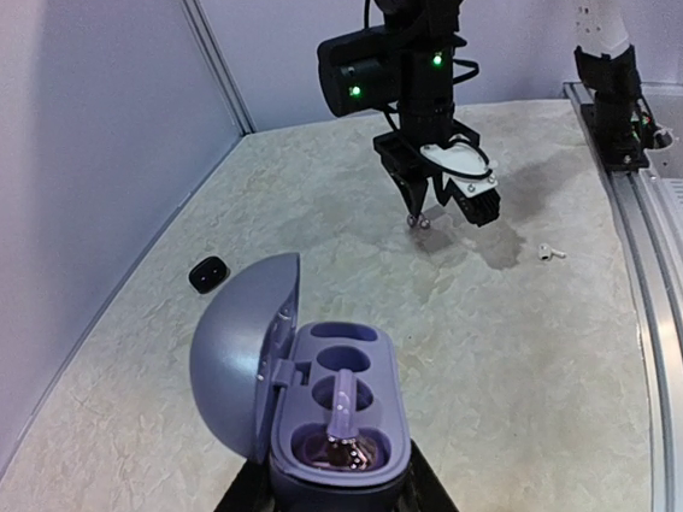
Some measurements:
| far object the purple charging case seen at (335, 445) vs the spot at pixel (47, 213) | the spot at pixel (47, 213) |
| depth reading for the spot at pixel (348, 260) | 0.50 m |
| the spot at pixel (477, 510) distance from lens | 0.25 m |
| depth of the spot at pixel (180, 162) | 0.78 m |
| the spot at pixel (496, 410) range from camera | 0.31 m |
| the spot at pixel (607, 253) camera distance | 0.38 m |
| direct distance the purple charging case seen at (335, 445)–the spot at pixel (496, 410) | 0.29 m |
